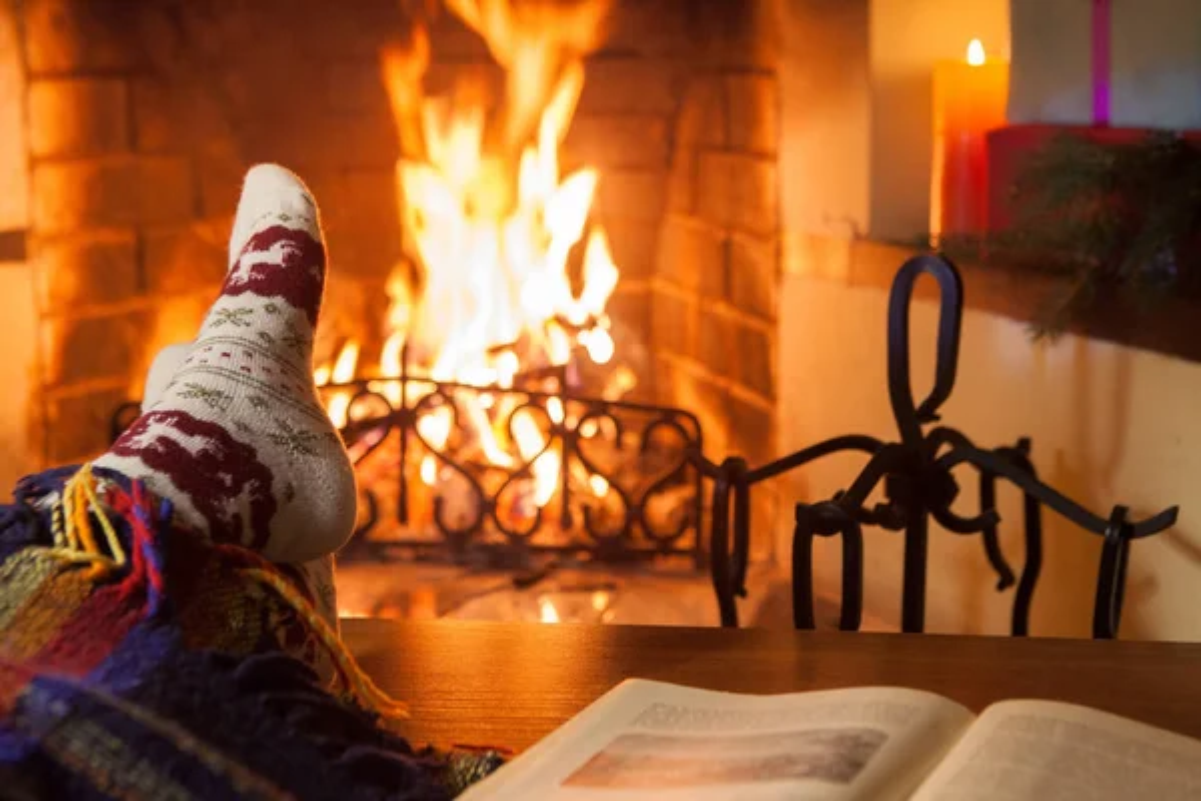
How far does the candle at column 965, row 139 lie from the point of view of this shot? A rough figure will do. 219 cm
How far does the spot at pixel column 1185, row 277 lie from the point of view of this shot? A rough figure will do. 188 cm
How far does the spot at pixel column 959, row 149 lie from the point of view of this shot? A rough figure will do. 219 cm
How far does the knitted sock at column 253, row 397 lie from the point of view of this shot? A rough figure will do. 147 cm
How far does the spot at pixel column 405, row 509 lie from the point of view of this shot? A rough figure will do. 249 cm
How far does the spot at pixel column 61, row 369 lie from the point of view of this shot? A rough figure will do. 245 cm
